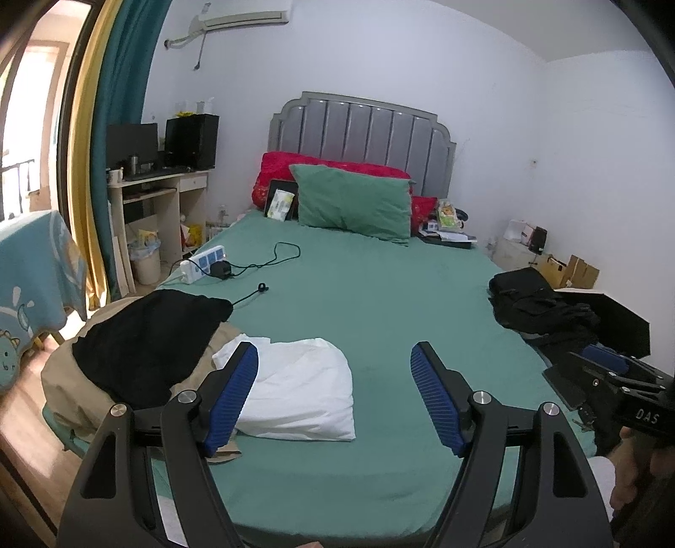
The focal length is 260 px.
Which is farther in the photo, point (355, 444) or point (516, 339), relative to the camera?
point (516, 339)

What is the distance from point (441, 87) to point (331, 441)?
2352mm

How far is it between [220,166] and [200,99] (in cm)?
65.3

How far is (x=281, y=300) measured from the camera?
70.6cm

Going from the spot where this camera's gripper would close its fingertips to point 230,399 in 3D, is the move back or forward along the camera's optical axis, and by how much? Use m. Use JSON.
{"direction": "back", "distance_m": 0.047}

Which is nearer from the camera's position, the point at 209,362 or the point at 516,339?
the point at 209,362

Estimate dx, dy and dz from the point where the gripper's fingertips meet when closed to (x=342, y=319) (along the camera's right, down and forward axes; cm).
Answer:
(1.8, 7.9, 53.3)

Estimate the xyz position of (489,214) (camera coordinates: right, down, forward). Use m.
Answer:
(1.439, -0.570, 2.081)

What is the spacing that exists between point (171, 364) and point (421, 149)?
2.054 metres

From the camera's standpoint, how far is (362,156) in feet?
6.005

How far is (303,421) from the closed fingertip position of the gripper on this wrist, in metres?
0.282

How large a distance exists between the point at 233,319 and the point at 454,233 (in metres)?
1.370

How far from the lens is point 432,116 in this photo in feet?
5.430

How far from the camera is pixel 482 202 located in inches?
80.18

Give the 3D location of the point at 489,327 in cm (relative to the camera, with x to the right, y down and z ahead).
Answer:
(48.2, 16.3, 69.9)

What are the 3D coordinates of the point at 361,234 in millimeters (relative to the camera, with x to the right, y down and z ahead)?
(144, -226, 1400)

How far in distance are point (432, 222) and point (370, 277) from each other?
0.882 m

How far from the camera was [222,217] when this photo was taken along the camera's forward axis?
2.029 meters

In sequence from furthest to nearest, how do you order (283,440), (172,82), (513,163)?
1. (513,163)
2. (172,82)
3. (283,440)

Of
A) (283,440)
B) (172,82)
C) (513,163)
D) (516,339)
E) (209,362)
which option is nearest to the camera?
(283,440)

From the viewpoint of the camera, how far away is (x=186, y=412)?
0.217ft

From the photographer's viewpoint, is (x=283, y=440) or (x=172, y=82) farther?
(x=172, y=82)

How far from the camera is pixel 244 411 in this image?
334mm

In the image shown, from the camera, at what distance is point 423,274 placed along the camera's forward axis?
100.3 centimetres

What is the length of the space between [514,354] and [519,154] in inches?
87.66

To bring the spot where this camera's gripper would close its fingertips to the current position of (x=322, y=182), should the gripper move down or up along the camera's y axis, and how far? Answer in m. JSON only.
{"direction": "up", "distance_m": 0.540}

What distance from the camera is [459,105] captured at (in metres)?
1.650
